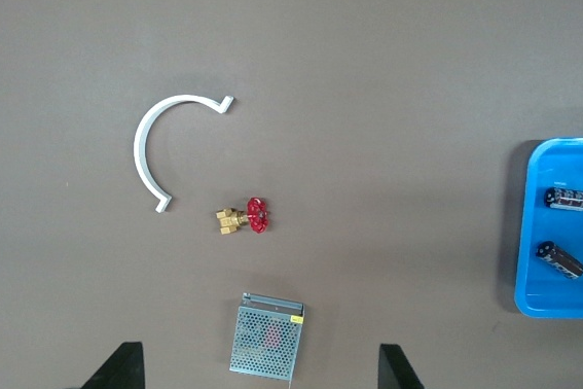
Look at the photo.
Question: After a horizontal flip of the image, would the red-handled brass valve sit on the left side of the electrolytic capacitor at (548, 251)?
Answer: no

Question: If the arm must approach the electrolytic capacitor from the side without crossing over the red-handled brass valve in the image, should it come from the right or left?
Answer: right

